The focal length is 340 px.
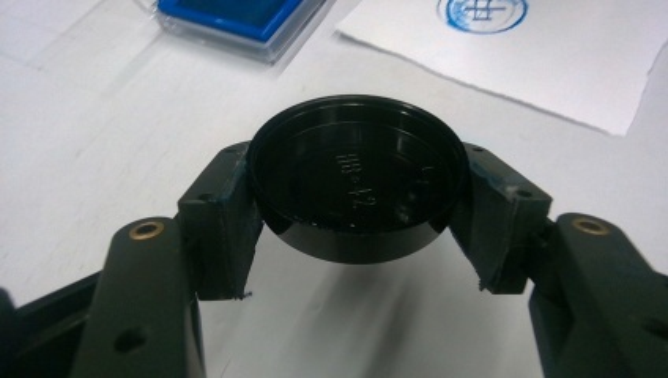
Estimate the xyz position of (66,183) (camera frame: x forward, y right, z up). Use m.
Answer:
(0.169, -0.133, 0.003)

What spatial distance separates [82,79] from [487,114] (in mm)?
230

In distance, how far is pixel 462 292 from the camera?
119 millimetres

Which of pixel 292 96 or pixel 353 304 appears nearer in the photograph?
pixel 353 304

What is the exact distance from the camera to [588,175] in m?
0.133

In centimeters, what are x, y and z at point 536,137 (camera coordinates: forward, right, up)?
(14.3, 8.5, 2.2)

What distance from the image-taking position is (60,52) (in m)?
0.223

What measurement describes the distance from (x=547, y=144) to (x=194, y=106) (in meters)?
0.170

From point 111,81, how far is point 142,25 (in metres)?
0.049

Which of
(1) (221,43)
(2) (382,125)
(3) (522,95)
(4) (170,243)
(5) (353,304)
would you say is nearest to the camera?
(4) (170,243)

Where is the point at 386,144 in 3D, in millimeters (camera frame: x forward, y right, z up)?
(94, 14, 12)

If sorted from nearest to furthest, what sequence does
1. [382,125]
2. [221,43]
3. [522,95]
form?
[382,125] → [522,95] → [221,43]

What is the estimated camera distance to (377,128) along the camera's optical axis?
0.095 metres

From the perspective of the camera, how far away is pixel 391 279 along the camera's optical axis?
0.125m

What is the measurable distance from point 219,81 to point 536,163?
0.528 ft

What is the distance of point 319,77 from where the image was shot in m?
0.178

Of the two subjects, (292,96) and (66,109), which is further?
(66,109)

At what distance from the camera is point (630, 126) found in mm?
139

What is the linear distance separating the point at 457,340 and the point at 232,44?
182mm

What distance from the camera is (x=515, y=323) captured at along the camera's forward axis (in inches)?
4.45

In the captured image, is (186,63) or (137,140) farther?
(186,63)

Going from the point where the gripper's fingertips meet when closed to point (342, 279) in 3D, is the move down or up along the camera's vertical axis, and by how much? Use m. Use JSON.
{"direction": "down", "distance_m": 0.038}

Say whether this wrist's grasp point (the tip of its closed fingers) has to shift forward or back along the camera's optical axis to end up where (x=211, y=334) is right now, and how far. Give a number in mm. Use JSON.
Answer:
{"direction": "forward", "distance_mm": 18}

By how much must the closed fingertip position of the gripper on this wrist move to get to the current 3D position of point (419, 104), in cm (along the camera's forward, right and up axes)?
(5.2, 3.5, 3.5)

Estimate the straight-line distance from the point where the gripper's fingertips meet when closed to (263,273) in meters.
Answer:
0.055

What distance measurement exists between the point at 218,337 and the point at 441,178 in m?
0.098

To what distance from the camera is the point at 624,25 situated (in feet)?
0.538
